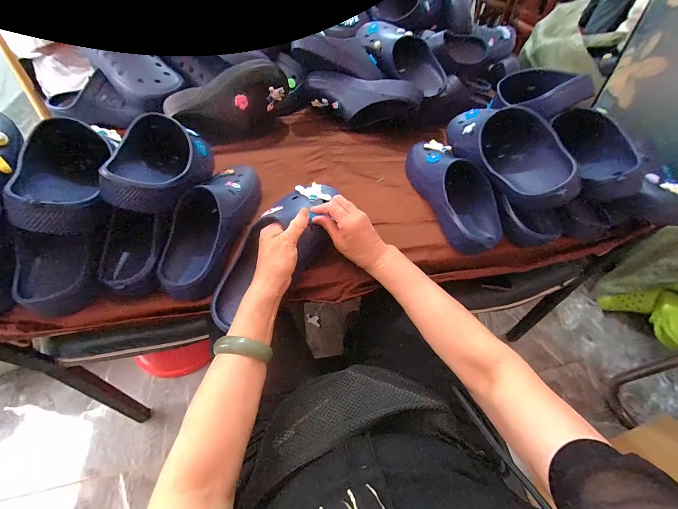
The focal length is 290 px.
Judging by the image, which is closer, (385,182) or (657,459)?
(385,182)

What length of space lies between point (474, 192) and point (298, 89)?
1.705 feet

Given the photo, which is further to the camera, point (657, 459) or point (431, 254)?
point (657, 459)

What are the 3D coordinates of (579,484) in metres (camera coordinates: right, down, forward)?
(0.177, 0.169, 0.211)

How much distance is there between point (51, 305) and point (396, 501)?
48.2 cm

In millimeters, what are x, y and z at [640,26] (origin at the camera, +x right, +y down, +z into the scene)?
(665, -503, 632)

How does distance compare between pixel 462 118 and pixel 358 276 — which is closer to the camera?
pixel 358 276

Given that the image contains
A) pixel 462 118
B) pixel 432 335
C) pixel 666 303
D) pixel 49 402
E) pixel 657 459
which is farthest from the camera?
pixel 666 303

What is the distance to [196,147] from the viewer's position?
47.7 cm

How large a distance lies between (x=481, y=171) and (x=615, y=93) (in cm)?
47.5

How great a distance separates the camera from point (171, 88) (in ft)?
2.109

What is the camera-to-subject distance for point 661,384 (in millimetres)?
980

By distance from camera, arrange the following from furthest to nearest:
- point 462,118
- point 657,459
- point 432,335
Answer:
point 657,459, point 462,118, point 432,335

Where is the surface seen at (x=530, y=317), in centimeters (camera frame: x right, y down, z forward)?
(62.1, 20.4, 93.1)

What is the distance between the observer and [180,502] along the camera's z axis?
0.229 m

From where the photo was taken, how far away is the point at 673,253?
39.64 inches

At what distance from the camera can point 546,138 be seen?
46.4 cm

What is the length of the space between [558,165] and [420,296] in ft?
1.004

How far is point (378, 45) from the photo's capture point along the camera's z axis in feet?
2.334

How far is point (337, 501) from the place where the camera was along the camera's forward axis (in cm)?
22.4

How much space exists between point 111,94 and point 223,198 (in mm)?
504

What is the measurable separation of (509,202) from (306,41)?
0.573m

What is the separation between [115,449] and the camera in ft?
2.585
